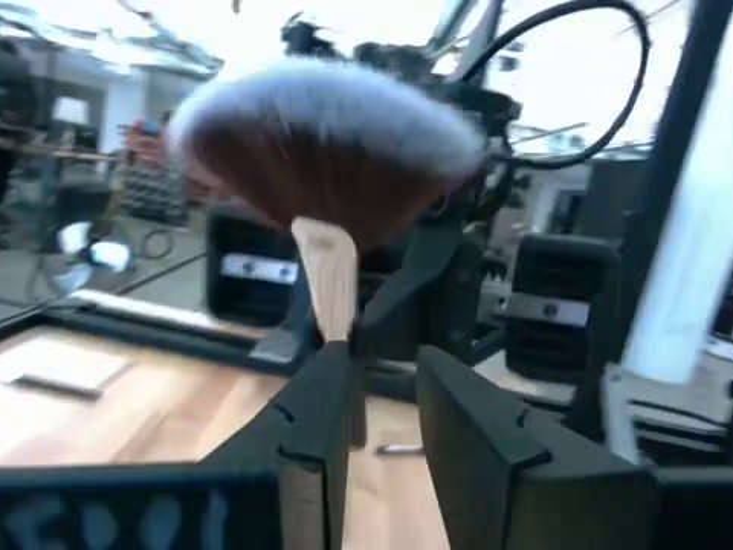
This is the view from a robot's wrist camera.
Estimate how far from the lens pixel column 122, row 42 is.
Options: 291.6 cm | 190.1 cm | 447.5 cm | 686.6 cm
447.5 cm

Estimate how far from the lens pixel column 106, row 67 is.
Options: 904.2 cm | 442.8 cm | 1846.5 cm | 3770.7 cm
442.8 cm

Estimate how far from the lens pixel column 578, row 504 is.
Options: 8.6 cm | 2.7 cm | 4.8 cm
4.8 cm

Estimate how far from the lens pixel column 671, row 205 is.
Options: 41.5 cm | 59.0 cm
59.0 cm

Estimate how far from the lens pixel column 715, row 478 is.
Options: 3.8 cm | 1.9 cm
3.8 cm

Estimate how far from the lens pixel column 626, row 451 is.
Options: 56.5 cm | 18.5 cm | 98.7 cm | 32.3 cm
56.5 cm

